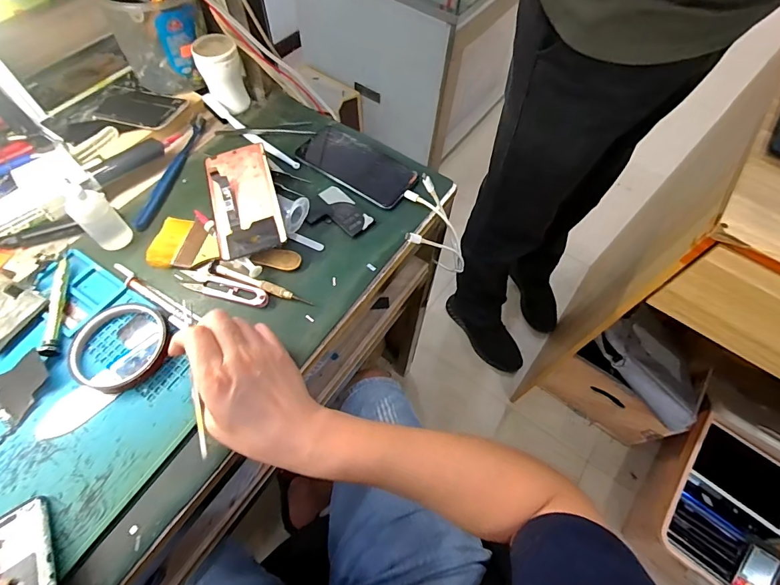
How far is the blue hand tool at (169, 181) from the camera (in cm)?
49.6
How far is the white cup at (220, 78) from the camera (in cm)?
52.9
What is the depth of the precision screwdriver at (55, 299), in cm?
39.8
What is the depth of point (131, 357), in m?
0.374
